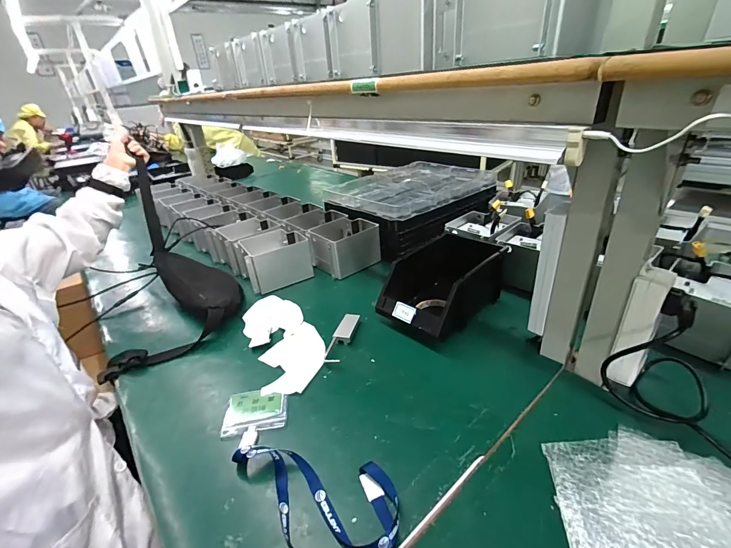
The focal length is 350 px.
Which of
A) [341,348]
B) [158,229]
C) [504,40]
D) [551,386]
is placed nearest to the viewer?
[504,40]

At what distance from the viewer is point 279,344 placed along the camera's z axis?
0.685m

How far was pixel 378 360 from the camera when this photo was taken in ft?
2.071

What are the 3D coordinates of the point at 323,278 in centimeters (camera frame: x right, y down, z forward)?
(-11.0, 1.3, 91.5)

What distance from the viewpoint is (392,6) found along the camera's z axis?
479 mm

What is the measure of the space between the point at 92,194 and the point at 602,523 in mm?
1089

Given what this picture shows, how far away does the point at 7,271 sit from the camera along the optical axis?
0.618m

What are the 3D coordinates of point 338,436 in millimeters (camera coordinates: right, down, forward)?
(-39, 234, 501)

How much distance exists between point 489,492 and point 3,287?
0.804m

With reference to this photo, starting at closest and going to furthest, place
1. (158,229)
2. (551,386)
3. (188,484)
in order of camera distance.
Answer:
(188,484)
(551,386)
(158,229)

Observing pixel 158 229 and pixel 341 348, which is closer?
pixel 341 348

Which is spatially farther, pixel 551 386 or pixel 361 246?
pixel 361 246

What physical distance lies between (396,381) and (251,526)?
0.280 meters

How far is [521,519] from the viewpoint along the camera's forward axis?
39.4 centimetres

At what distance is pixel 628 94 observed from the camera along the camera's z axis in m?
0.309

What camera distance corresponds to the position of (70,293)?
116.4cm

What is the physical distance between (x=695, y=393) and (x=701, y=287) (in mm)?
241

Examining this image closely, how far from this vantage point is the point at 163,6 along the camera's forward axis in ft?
4.455

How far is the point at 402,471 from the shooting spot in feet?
1.467

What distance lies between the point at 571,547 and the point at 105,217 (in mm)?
1035

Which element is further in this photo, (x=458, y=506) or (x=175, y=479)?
(x=175, y=479)

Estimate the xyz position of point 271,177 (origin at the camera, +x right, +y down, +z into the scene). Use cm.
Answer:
(-52.4, -53.4, 193.6)

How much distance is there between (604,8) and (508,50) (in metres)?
0.116
